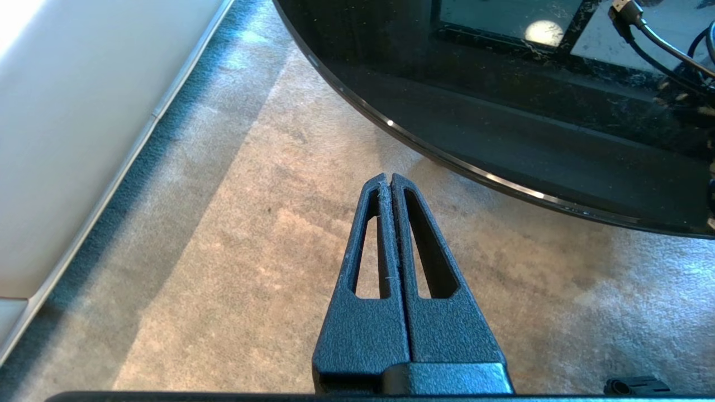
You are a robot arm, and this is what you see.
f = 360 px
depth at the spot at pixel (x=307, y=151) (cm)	80.3
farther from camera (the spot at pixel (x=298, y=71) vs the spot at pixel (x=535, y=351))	spot at pixel (x=298, y=71)
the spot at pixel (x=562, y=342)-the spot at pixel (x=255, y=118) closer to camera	spot at pixel (x=562, y=342)
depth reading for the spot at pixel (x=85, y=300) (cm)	76.0
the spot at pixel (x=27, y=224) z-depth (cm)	57.5
